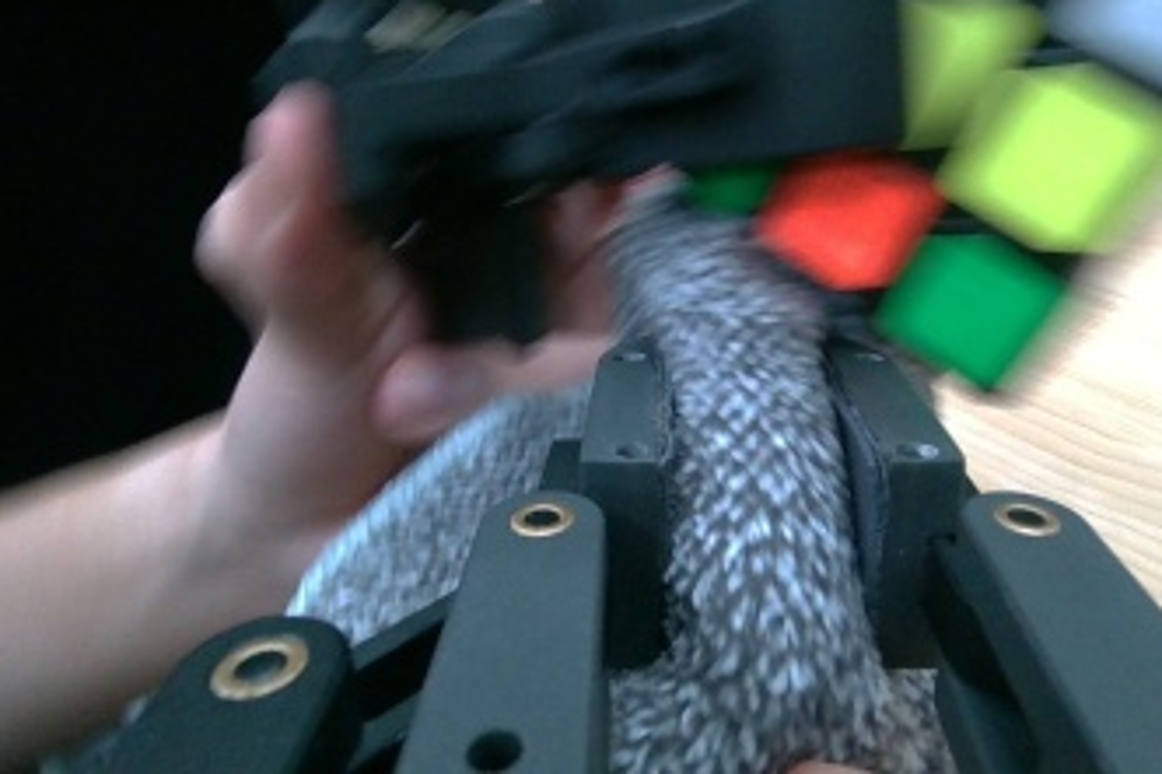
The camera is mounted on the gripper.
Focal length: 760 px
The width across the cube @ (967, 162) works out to 17 mm.
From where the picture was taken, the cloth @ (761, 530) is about 74 mm away.
